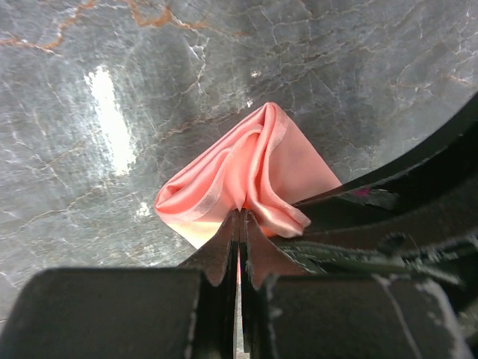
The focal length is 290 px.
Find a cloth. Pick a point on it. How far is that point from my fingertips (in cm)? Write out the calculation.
Where the fingertips would meet: at (240, 217), depth ≈ 14.9 cm
Cloth: at (263, 167), depth ≈ 14.6 cm
Ahead = object depth - fingertip depth = 14.6 - 14.9 = -0.3 cm
Right of the fingertips ≈ 1.2 cm
Down from the fingertips ≈ -2.5 cm
Total distance = sqrt(ahead^2 + right^2 + down^2) = sqrt((-0.3)^2 + 1.2^2 + (-2.5)^2) = 2.8 cm
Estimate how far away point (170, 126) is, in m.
0.150
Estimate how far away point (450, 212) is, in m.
0.080
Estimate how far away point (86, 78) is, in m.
0.133
